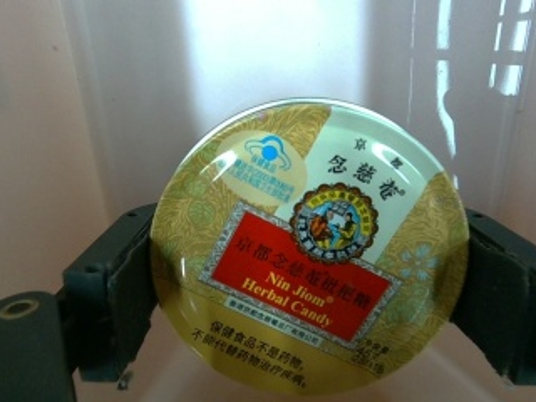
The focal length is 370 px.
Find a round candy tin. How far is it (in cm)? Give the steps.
Position in the image: (309, 231)
Opposite edges: (200, 356), (416, 140)
Size in the image = sqrt((416 - 200)^2 + (356 - 140)^2) = 305 px
Physical size: about 6.3 cm
Distance from the camera = focal length * physical size / size in the image = 370 * 6.3 / 305 = 7.6 cm
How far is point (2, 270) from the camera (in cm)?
14.3
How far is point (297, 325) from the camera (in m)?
0.076
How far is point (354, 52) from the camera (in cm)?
11.4
